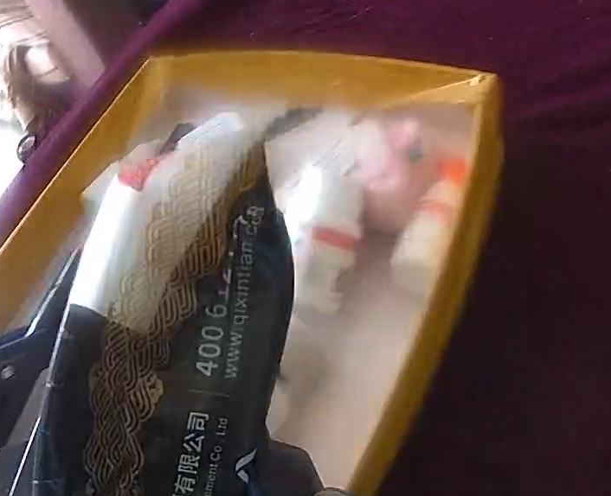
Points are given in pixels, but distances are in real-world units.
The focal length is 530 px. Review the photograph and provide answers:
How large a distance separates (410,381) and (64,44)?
57.89 inches

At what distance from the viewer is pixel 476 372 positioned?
20.7 centimetres

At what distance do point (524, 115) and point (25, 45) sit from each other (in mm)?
1566

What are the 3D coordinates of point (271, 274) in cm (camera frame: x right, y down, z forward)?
(-0.6, 0.5, 9.9)

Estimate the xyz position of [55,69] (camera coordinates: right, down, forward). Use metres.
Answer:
(-0.732, -0.562, 1.436)

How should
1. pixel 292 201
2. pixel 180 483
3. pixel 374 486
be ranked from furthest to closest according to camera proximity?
pixel 292 201 > pixel 374 486 > pixel 180 483

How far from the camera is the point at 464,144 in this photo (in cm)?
23.1

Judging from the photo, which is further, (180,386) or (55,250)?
(55,250)

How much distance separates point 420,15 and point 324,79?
0.366 ft

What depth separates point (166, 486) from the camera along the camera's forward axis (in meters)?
0.082

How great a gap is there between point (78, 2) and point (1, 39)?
41.9 centimetres

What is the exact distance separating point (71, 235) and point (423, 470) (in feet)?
0.781

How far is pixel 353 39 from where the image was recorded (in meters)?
0.350

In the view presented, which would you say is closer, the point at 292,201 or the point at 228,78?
the point at 292,201

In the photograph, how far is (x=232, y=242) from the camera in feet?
0.315

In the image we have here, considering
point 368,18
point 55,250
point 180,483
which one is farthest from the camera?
point 368,18

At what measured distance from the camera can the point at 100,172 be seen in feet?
1.017

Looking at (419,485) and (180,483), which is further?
(419,485)

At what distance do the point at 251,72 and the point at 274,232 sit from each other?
0.775ft

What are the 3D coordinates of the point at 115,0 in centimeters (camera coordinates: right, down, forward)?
(-47.6, -68.6, 127.7)

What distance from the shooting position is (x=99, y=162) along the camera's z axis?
30.8 centimetres

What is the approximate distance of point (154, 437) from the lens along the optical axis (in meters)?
0.084

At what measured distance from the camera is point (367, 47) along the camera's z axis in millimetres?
342
